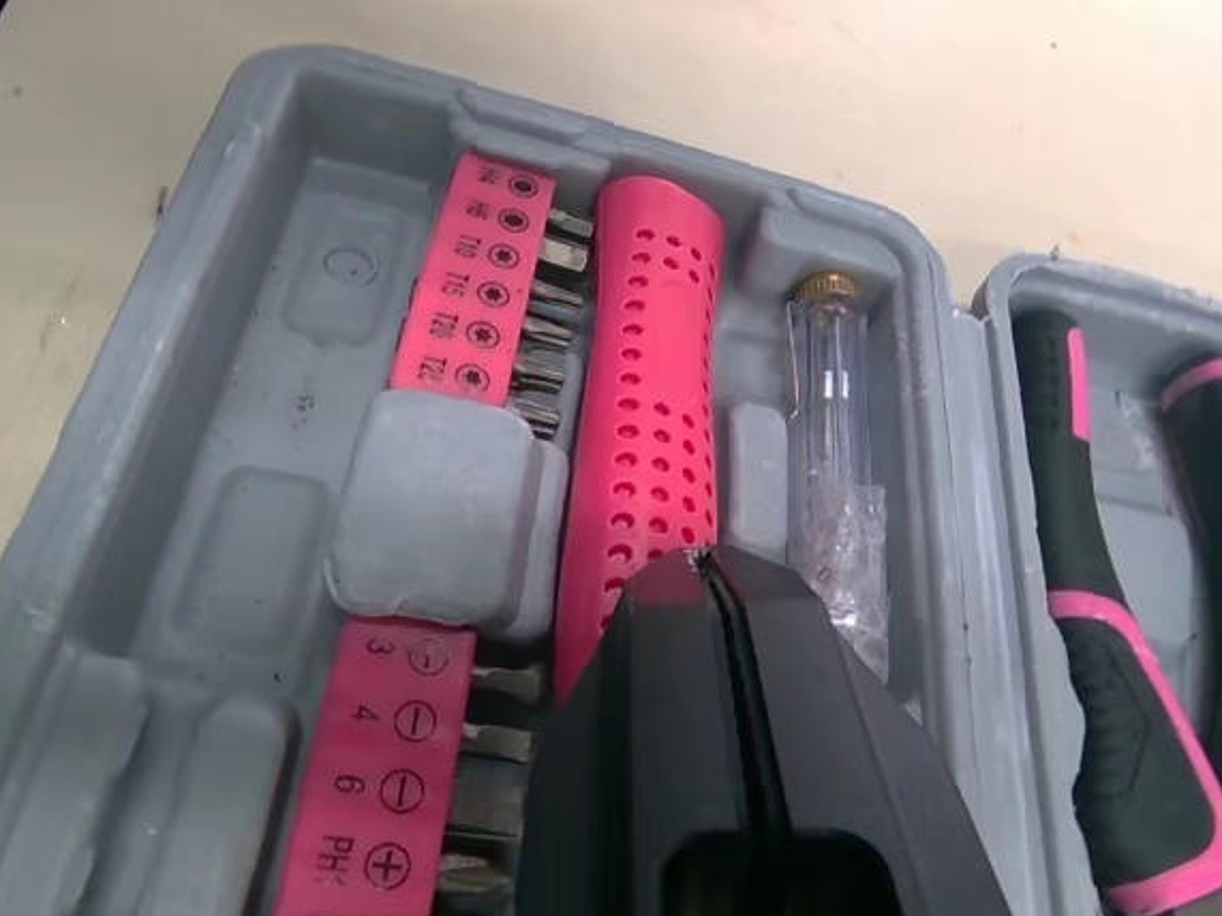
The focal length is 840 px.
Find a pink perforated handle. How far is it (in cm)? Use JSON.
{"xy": [647, 409], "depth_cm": 11.6}
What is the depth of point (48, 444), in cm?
10.9
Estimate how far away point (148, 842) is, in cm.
8.4
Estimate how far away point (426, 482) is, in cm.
10.2
